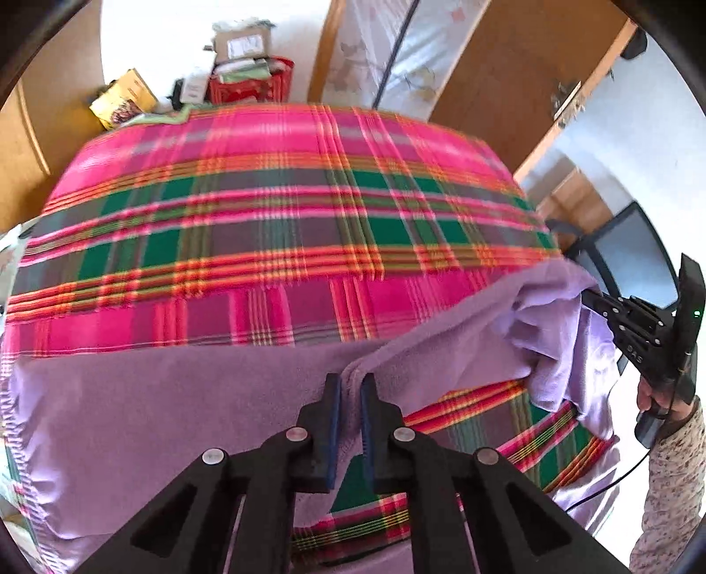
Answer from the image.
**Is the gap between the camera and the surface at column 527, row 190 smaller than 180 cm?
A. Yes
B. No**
A.

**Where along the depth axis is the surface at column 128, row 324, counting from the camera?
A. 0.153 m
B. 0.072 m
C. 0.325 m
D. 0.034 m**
A.

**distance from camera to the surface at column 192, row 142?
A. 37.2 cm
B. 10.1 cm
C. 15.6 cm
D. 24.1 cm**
D.

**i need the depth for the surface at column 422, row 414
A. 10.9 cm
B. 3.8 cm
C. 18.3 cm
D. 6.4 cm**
C.

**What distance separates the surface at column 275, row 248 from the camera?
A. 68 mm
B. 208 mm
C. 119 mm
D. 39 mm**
B.

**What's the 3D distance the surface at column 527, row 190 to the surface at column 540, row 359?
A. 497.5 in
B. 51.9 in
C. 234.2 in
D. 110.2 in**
B.

